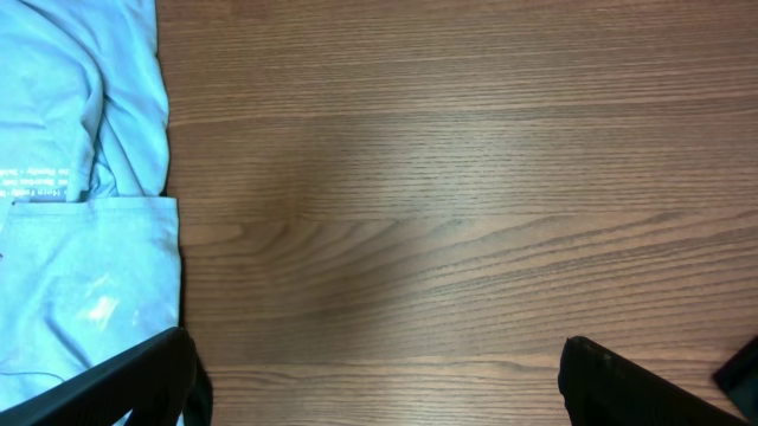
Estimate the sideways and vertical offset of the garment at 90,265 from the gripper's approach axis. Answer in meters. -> left 0.227 m, down 0.095 m
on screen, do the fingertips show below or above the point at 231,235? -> below
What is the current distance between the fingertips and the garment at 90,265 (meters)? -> 0.304 m
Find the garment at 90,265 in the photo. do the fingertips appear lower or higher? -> lower
